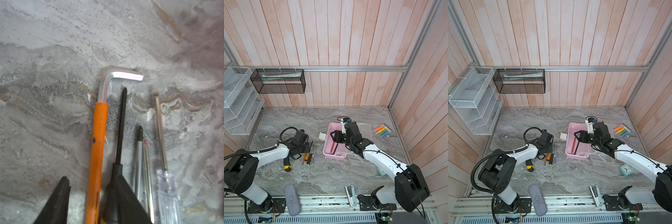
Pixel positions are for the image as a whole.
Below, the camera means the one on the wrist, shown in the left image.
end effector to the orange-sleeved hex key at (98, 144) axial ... 3 centimetres
